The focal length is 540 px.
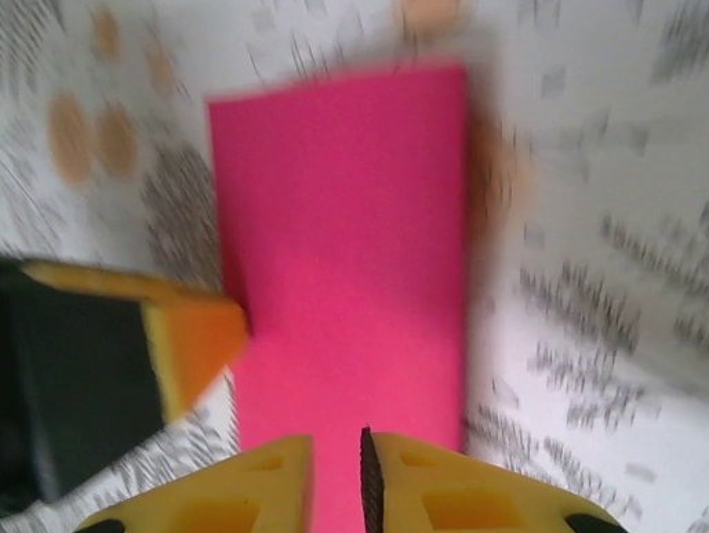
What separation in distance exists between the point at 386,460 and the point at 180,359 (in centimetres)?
8.4

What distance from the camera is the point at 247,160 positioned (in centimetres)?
15.7

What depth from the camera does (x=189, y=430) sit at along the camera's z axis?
0.705 feet

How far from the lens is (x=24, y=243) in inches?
11.24

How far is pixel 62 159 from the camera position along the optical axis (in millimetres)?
236

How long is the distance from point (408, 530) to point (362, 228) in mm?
84

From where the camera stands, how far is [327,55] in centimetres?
13.3

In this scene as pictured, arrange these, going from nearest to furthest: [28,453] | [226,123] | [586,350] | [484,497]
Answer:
[484,497] → [586,350] → [28,453] → [226,123]

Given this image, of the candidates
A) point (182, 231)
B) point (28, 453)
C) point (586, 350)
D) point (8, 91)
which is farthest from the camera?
point (8, 91)

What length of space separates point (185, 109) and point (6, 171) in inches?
6.76

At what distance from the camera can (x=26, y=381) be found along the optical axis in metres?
0.13

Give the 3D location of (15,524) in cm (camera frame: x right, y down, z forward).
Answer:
(-26.8, 20.4, 41.8)

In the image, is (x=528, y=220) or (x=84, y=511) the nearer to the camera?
(x=528, y=220)

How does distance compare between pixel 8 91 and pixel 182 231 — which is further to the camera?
pixel 8 91

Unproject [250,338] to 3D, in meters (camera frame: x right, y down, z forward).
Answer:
(-0.034, 0.023, 0.173)

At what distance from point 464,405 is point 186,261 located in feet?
0.36

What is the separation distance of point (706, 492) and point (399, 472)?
6.6 centimetres

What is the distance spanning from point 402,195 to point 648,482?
7.7 cm

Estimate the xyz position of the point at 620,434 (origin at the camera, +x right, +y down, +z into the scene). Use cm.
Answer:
(5.3, 3.3, 10.9)

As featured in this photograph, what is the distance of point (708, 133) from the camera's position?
8.9cm

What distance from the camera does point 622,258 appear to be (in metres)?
0.10

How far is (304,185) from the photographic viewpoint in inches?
5.69

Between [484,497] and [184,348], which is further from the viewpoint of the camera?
[184,348]
